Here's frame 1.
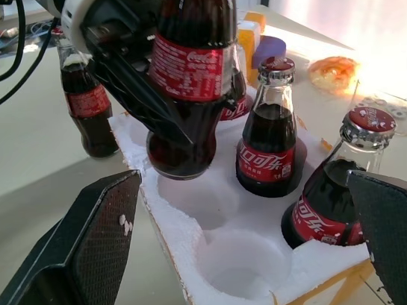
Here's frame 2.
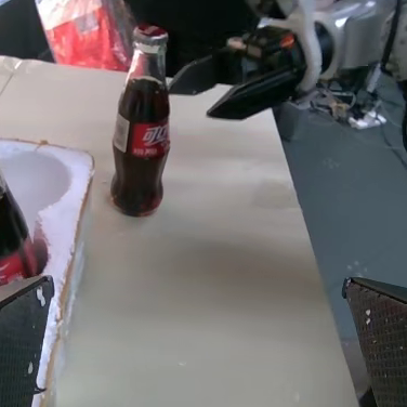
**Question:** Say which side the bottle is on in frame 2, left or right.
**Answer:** left

